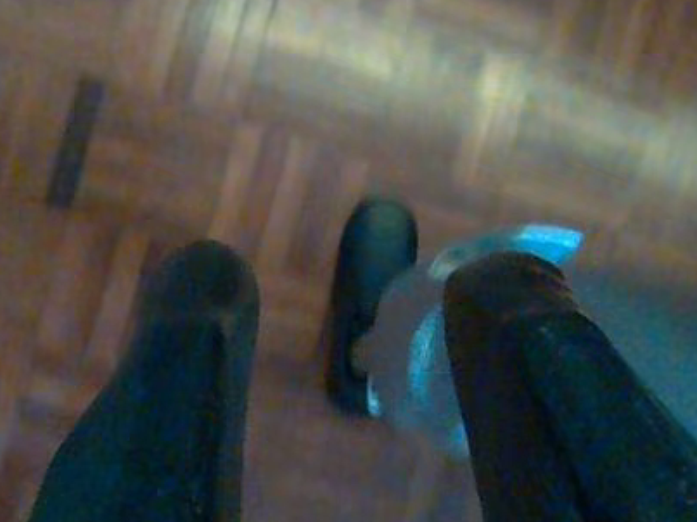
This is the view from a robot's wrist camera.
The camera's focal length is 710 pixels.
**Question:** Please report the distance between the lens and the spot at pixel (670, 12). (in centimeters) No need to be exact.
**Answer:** The camera is 67 cm from the spot at pixel (670, 12).

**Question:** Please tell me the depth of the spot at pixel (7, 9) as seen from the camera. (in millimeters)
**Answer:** It's roughly 579 mm from the lens.

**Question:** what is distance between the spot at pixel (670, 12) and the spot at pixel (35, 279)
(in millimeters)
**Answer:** About 631 mm.

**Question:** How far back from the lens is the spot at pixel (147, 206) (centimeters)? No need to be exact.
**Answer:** 61 cm, roughly.

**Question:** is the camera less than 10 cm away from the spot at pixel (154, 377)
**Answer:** Yes

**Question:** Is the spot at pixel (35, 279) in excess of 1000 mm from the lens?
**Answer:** No

